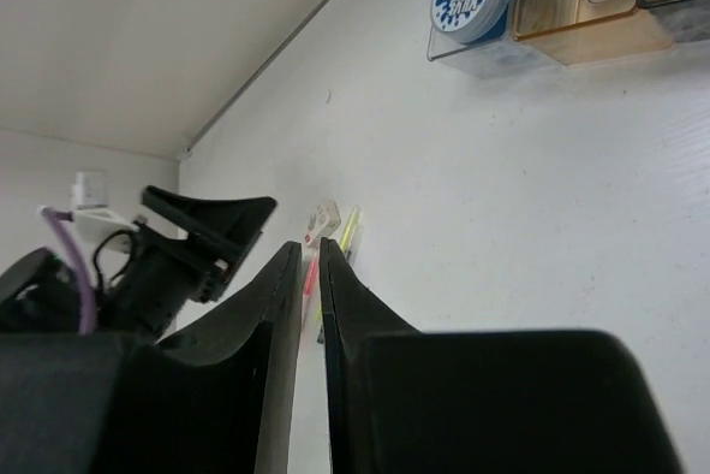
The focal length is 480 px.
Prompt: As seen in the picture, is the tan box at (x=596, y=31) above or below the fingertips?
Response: above

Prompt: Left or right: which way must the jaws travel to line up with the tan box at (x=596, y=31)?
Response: right

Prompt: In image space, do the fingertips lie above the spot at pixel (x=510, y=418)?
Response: yes

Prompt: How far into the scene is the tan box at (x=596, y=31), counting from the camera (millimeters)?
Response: 292

